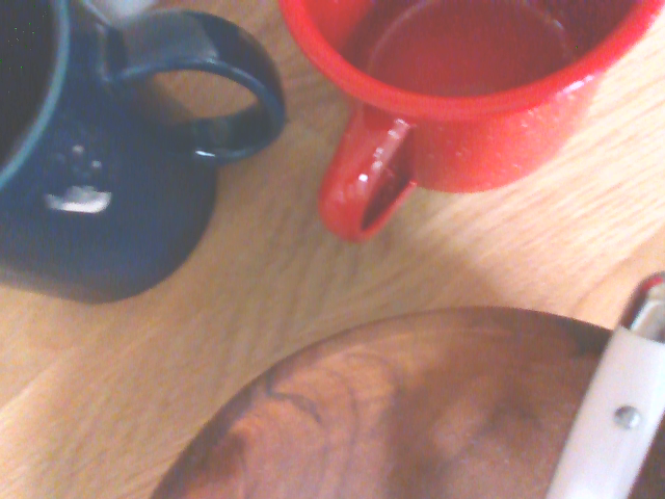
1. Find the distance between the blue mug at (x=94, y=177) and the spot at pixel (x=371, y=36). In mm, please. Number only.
110
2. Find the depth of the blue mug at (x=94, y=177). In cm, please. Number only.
15.4
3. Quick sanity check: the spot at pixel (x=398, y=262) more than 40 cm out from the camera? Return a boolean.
False
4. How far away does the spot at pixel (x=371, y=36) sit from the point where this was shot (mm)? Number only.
217
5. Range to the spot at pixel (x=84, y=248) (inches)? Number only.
6.8
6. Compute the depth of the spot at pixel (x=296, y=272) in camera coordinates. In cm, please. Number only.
21.5
